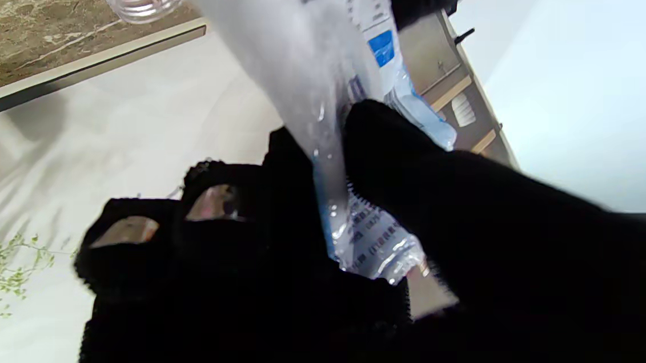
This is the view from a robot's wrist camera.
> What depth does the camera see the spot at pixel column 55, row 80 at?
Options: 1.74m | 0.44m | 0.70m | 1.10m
0.44m
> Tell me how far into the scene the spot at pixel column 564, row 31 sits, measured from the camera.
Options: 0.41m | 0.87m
0.87m
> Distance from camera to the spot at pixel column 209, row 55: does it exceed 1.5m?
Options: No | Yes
No
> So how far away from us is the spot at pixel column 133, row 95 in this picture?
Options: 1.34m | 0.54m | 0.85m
0.54m
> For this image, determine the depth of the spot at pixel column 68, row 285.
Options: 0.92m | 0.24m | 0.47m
0.47m
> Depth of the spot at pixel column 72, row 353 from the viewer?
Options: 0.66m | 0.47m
0.47m
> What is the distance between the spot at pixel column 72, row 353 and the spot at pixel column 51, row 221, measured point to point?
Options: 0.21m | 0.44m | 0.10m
0.21m
